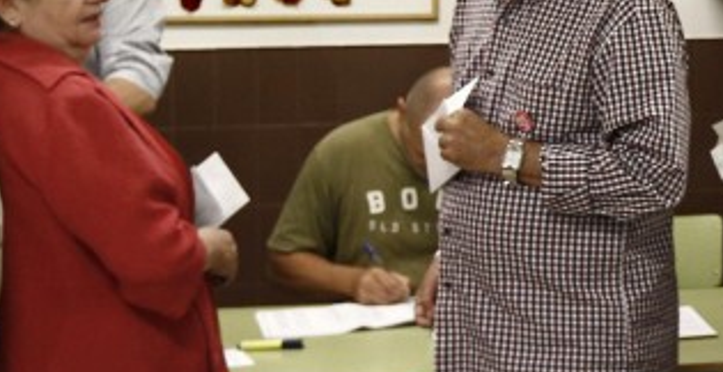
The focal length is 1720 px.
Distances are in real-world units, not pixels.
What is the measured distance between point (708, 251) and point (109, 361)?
212 centimetres

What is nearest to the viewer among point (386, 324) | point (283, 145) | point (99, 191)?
point (99, 191)

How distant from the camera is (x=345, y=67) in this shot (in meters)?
5.25

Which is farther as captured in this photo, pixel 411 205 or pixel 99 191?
pixel 411 205

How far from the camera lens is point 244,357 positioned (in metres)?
3.80

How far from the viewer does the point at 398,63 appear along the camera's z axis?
5.27 meters

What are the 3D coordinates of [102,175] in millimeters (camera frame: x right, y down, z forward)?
(-441, -18, 2961)

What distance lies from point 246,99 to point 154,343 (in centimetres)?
224

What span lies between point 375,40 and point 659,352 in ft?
7.30

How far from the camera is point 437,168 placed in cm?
325

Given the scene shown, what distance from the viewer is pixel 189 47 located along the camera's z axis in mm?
5214

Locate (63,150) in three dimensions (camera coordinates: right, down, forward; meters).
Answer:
(-0.51, -0.06, 2.96)

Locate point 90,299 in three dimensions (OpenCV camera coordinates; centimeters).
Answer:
(-47, 20, 301)

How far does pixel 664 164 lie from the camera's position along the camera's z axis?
312 cm

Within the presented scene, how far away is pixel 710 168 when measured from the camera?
5.38 m

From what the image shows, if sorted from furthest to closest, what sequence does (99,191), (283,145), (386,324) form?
(283,145)
(386,324)
(99,191)

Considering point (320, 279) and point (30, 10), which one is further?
point (320, 279)

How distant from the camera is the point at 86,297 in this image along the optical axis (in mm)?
3007

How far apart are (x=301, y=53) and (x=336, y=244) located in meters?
0.92

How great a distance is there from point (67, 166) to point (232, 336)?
3.76 ft

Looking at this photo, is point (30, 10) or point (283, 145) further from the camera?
point (283, 145)

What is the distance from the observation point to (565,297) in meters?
3.17

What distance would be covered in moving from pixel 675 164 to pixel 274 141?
2284 millimetres
